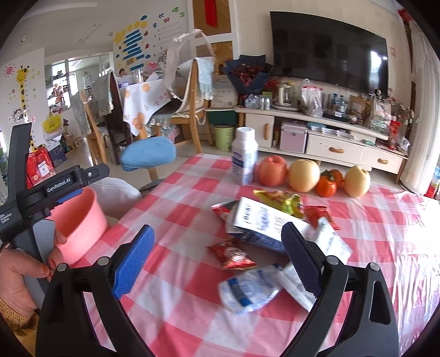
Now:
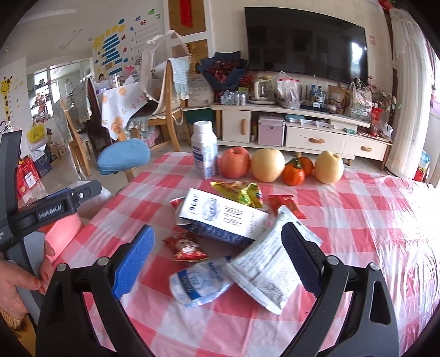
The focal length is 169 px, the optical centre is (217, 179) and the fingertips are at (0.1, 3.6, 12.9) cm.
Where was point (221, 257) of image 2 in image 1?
[268, 265]
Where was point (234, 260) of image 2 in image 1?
[286, 268]
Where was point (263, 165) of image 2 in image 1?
[300, 176]
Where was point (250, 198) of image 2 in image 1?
[292, 208]
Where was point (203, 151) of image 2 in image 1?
[244, 158]
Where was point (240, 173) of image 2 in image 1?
[278, 182]
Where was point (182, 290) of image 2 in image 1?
[233, 297]
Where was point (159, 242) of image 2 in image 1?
[202, 248]
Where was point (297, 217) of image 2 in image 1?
[333, 228]
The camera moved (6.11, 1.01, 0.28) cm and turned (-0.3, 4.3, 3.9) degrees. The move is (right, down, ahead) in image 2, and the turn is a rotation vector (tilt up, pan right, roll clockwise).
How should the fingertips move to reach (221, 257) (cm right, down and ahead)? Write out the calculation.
Same point in image 1: (268, 265)
Lens distortion: too large to triangulate
Depth by eye ≈ 23.6 cm
Right of the camera ≈ 0.6 cm
Down from the camera ≈ 11.8 cm
From the fingertips = (right, down, depth) - fingertips = (0.6, 11.8, 23.6) - (0.1, 3.6, 12.9) = (0.5, 8.2, 10.7) cm
Between the fingers? no
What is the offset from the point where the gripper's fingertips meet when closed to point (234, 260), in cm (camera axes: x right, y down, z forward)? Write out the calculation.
Same point in image 1: (286, 268)
Lens distortion: too large to triangulate
Depth by eye ≈ 18.4 cm
Right of the camera ≈ 2.1 cm
Down from the camera ≈ 9.7 cm
From the fingertips = (right, down, depth) - fingertips = (2.1, 9.7, 18.4) - (0.1, 3.6, 12.9) = (2.0, 6.1, 5.5) cm
Between the fingers? no
